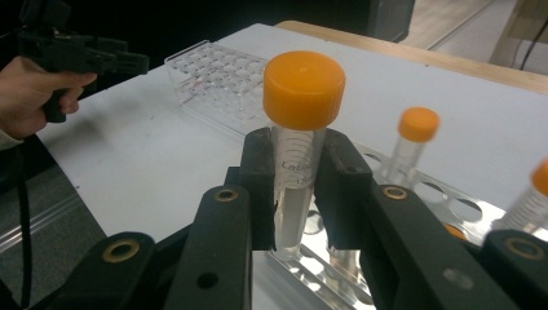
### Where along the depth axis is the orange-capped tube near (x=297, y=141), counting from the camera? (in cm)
7.2 centimeters.

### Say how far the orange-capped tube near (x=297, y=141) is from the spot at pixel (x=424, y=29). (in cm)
271.8 centimeters.

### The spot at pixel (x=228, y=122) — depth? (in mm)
388 millimeters.

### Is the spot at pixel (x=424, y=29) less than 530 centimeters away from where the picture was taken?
Yes.

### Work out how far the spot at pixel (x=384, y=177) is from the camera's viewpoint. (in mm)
201 millimeters.

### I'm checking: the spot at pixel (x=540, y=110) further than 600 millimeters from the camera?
No.

